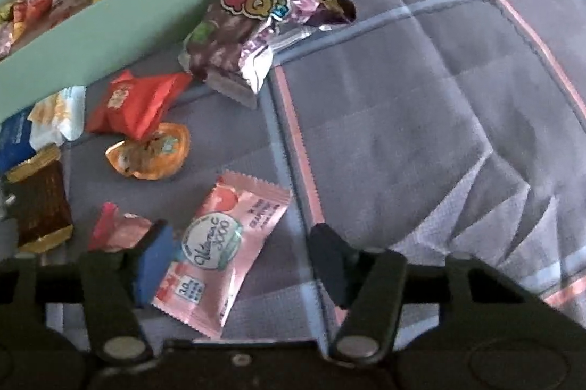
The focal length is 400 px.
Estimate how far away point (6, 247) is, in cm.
22.8
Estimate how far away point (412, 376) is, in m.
0.045
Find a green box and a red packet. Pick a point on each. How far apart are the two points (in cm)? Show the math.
Green box: at (154, 11), depth ≈ 24.8 cm
Red packet: at (222, 242), depth ≈ 17.1 cm
Gap in the image plane ≈ 13.8 cm
Depth gap = 24.8 - 17.1 = 7.7 cm
Distance = √(gap in the image plane² + depth gap²) = √(13.8² + 7.7²) = 15.8 cm
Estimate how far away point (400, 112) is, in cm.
18.3
